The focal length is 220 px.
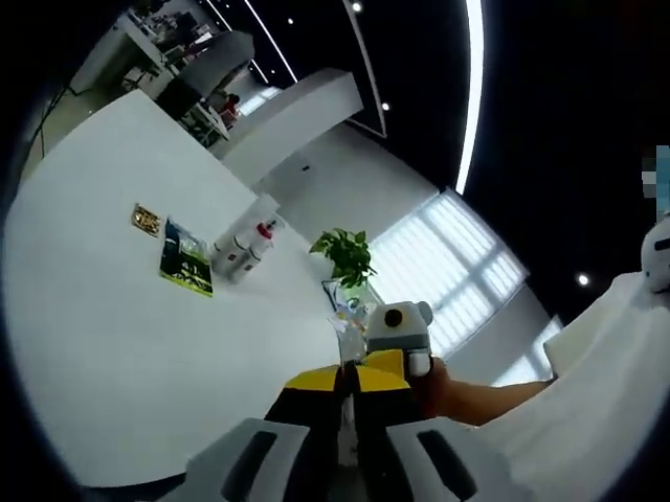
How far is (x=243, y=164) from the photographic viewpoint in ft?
8.109

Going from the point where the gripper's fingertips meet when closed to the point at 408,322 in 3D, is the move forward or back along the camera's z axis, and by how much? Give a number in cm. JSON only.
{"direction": "forward", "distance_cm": 13.1}

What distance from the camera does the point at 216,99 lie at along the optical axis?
260.0 centimetres

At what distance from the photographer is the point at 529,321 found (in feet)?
6.788

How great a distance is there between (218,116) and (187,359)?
329.7 cm

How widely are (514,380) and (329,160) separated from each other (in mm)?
4240

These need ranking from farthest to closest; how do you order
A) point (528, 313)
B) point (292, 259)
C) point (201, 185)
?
point (528, 313) > point (292, 259) > point (201, 185)

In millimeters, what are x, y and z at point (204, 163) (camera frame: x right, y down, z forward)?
(-578, -418, 707)

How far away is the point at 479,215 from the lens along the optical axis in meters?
2.634

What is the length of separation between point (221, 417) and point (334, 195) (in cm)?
317.3

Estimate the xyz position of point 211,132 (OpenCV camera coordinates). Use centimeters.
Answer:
(-201.3, -200.9, 245.2)

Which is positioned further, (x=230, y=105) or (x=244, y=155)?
(x=230, y=105)

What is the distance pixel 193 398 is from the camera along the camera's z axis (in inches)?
6.81

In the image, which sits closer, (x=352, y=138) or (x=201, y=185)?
(x=201, y=185)

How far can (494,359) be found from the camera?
2082mm

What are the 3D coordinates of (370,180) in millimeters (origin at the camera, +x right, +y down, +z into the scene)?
(368, -1245, 3082)

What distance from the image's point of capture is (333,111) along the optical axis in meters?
2.536

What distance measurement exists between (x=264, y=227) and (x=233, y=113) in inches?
162.94

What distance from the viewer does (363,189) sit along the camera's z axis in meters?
3.061

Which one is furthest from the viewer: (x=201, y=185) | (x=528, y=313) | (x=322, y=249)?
(x=528, y=313)

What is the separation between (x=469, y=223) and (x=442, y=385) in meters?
2.972

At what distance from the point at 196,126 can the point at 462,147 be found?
385.4cm

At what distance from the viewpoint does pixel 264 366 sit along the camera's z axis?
13.42 inches

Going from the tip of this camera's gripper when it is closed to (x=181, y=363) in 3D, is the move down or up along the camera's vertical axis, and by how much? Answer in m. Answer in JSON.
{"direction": "down", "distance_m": 0.069}

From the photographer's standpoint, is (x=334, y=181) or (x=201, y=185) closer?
(x=201, y=185)

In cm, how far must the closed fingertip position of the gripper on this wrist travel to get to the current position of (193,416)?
20.1

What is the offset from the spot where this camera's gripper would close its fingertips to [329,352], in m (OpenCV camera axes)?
(-0.046, 0.221, 0.520)
